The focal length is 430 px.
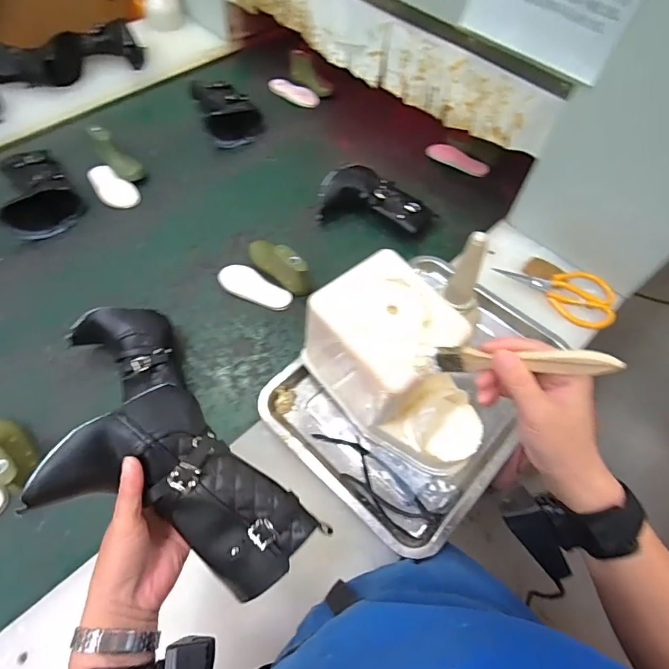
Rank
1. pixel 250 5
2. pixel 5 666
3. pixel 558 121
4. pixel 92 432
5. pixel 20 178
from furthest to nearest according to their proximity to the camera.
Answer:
1. pixel 250 5
2. pixel 20 178
3. pixel 558 121
4. pixel 5 666
5. pixel 92 432

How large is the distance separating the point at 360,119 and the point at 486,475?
83.2cm

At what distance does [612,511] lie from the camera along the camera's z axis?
303 millimetres

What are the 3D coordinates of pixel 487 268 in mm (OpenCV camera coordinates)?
(261, -113, 723)

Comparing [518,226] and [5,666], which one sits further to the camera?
[518,226]

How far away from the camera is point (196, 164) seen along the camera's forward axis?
0.886m

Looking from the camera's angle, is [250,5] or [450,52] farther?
[250,5]

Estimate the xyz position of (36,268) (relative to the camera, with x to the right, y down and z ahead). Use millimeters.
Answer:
(-535, -119, 764)

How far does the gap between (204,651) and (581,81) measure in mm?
756

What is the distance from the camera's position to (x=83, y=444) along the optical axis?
33.3 centimetres

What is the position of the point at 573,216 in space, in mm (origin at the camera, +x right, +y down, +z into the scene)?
(394, -194, 699)

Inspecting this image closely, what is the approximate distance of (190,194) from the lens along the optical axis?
851 millimetres

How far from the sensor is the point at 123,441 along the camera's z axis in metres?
0.339

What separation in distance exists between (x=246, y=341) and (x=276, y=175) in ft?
1.317

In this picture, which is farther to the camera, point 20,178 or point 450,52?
point 20,178

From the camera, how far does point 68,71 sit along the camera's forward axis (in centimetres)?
95.0

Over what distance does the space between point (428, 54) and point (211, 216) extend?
0.482 m

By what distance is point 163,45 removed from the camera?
107.0cm

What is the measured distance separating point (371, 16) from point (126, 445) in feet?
2.695

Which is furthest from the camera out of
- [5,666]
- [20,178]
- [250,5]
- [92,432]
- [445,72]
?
[250,5]

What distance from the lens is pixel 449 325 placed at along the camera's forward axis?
47.3 centimetres

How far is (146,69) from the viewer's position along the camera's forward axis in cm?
104.3

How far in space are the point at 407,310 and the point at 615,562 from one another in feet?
0.918
